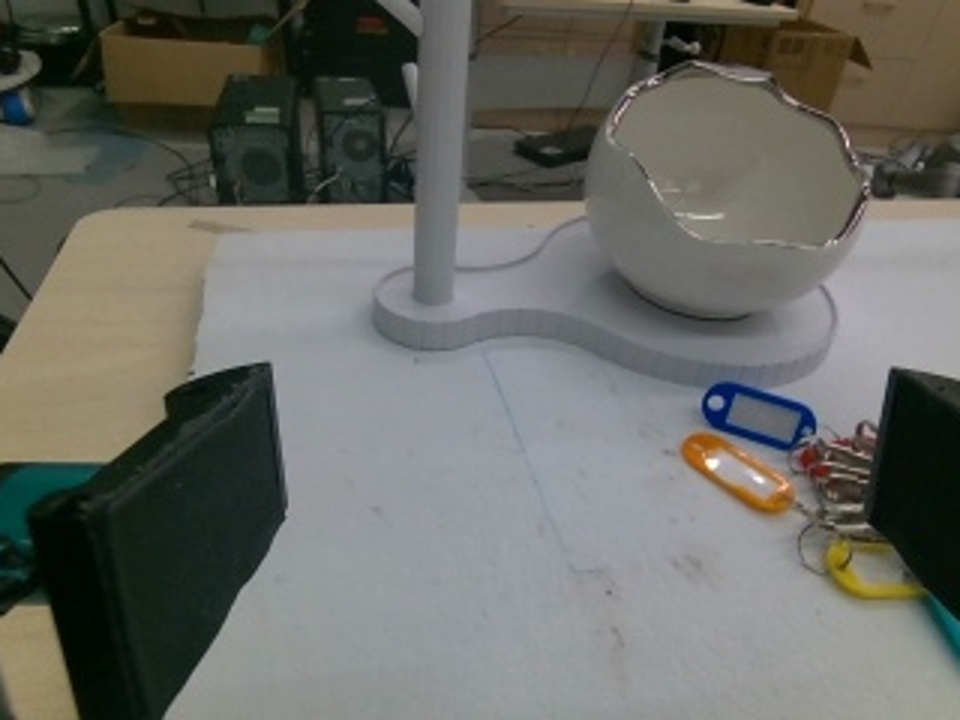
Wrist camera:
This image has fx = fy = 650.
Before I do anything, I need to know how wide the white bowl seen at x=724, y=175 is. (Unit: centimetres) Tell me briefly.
The real width of the white bowl seen at x=724, y=175 is roughly 12.6cm.

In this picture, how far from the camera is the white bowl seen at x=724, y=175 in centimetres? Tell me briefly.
The depth of the white bowl seen at x=724, y=175 is 37.0cm.

